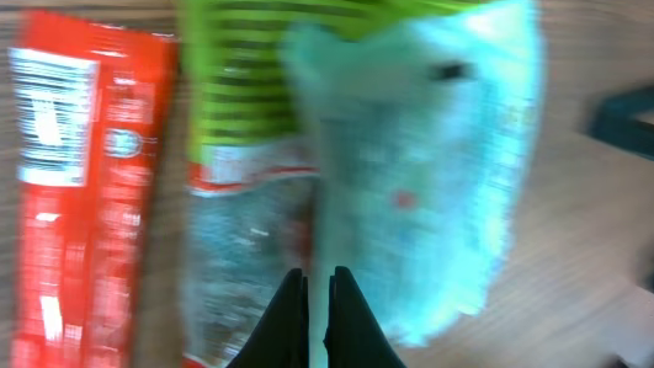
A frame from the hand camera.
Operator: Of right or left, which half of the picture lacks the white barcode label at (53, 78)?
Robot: Right
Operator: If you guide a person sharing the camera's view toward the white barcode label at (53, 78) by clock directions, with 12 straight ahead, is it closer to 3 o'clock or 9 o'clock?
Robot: 9 o'clock
